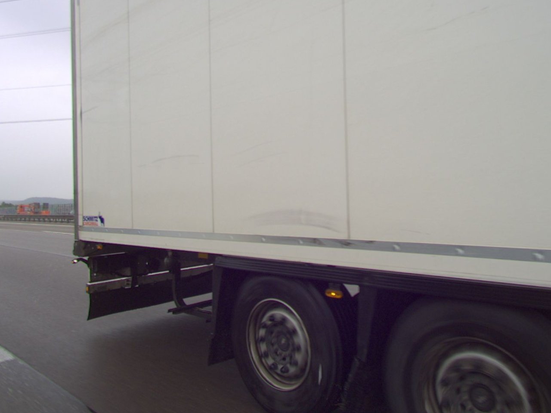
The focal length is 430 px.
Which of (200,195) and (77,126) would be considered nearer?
(200,195)

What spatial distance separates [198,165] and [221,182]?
31 cm

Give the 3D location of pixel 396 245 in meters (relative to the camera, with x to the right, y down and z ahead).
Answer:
(0.59, 0.18, 2.07)

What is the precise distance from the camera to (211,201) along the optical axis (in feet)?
10.5

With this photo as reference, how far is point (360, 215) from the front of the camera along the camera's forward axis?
7.48 feet

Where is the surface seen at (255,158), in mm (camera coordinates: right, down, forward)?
(-132, -309, 2839)

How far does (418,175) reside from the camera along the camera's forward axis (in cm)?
207

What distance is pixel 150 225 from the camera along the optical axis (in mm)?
3737

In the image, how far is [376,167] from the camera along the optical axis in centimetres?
223

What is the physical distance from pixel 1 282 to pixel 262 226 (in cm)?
873

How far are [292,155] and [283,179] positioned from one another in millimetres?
155

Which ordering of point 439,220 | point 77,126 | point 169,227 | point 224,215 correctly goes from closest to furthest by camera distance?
point 439,220 < point 224,215 < point 169,227 < point 77,126

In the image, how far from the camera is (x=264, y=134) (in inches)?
107

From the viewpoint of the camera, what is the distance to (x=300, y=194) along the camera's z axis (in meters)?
2.60

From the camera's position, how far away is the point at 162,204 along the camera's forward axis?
3.64 m

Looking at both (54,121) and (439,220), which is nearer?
(439,220)

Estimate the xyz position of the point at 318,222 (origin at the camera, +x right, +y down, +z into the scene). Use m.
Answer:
(0.25, 0.09, 2.50)

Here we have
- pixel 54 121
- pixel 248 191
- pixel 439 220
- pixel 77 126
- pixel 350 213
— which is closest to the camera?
pixel 439 220

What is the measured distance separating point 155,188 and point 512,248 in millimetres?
2819

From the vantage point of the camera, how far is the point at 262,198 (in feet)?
9.28

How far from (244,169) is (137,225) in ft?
4.94

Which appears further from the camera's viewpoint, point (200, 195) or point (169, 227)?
point (169, 227)

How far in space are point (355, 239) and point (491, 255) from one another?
0.73 m
